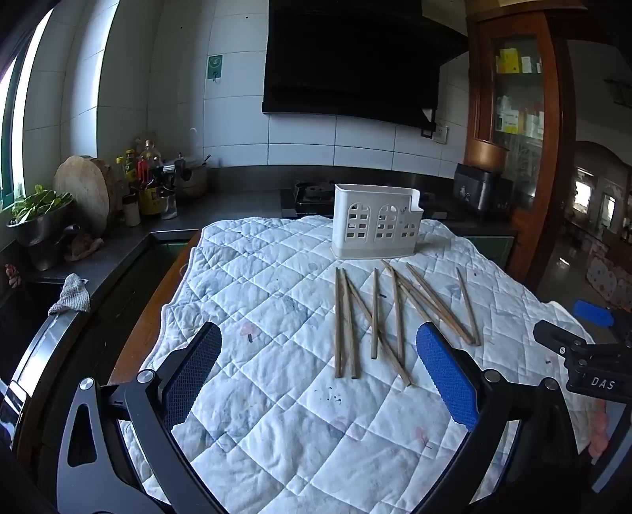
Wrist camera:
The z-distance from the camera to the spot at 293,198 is 98.7 centimeters.
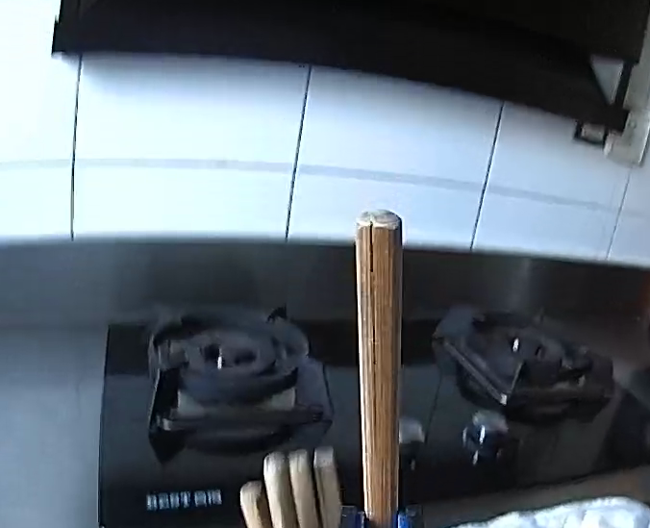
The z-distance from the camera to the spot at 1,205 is 77.7 centimeters.
